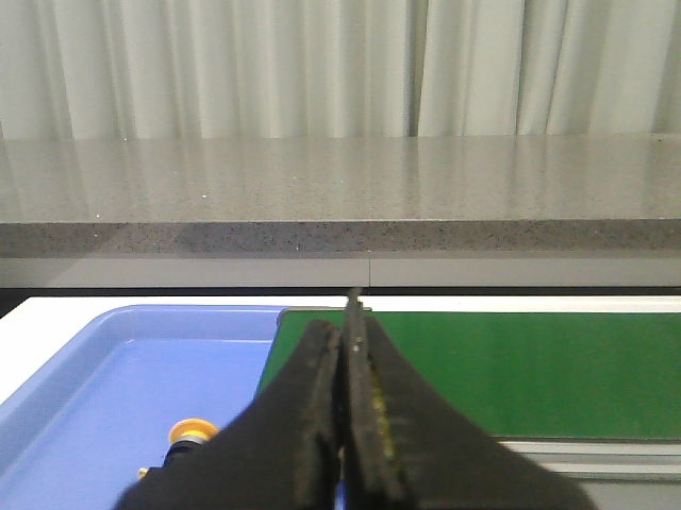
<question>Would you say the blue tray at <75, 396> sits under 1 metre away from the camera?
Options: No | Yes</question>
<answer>Yes</answer>
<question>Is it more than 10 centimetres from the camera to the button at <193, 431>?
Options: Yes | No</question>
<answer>Yes</answer>
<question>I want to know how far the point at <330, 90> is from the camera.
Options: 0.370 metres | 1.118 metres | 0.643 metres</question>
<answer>1.118 metres</answer>
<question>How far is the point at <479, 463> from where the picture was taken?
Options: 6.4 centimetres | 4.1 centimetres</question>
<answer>6.4 centimetres</answer>
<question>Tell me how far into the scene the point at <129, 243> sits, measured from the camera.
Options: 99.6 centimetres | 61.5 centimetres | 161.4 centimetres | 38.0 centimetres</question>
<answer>61.5 centimetres</answer>
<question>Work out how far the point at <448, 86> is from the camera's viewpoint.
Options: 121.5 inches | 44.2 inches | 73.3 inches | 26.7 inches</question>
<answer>44.2 inches</answer>
